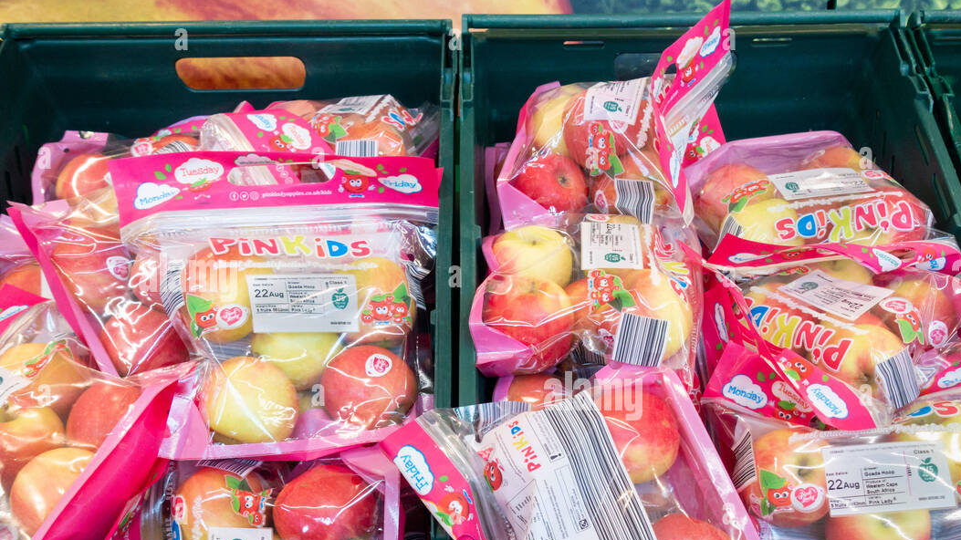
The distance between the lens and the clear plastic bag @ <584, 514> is 59.7 centimeters.
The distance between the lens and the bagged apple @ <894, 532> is 61.2 centimeters.
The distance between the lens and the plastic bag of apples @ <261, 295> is 65.5 centimeters.
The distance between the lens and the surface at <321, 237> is 68.6 centimeters.
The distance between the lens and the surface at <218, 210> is 69.4 centimeters.
